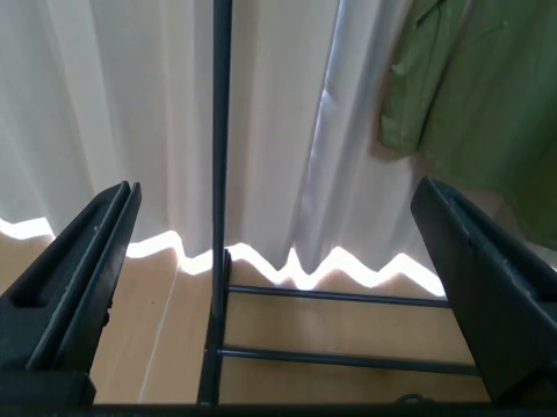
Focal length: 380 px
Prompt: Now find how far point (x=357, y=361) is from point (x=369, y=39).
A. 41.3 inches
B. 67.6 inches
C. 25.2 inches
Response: C.

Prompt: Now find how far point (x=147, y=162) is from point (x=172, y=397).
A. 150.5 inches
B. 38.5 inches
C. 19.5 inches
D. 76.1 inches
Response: C.

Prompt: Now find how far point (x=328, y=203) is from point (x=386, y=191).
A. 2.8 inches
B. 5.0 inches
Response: B.

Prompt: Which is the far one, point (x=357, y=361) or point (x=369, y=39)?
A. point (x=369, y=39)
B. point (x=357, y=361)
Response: B.

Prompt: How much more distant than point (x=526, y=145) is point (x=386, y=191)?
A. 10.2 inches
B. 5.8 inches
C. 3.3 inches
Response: A.

